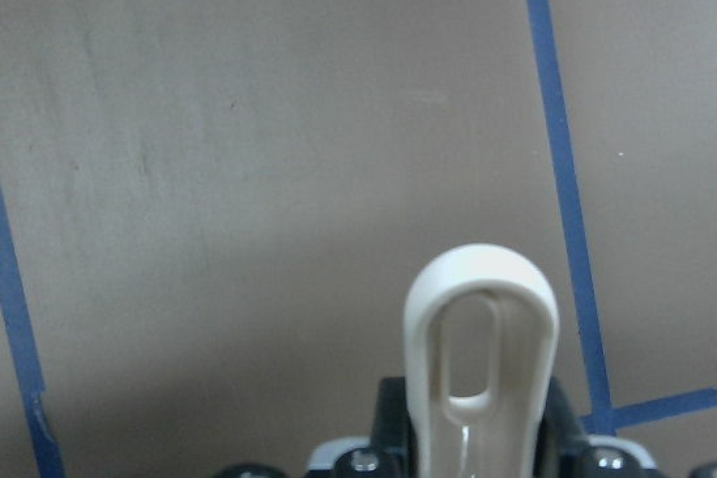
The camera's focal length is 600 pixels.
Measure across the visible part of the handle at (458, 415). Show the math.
Real size ≈ 3.0 cm
Opposite edges: (410, 415), (541, 415)
Size in pixels = 541 − 410 = 131 px
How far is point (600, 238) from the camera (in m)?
0.270
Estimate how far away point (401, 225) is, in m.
0.261
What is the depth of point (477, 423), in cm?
15.5
